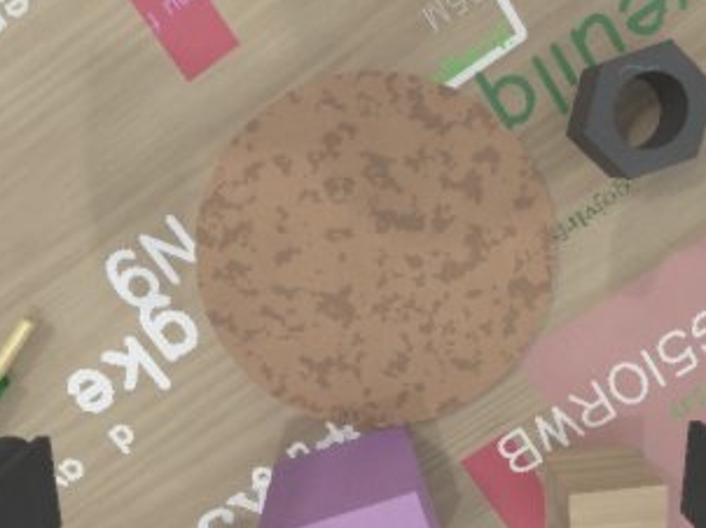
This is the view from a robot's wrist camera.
Question: Along the viewing direction, how far away is the nut at (674, 115)?
Answer: about 149 mm

Question: distance camera the block at (604, 512)
Answer: about 148 mm

Question: Compared with pixel (534, 407), is pixel (337, 503) closer to the camera? Write 1 for yes and 0 for no.
Answer: 1

Question: What distance separates the coaster at (375, 248) from the camera?
Answer: about 158 mm

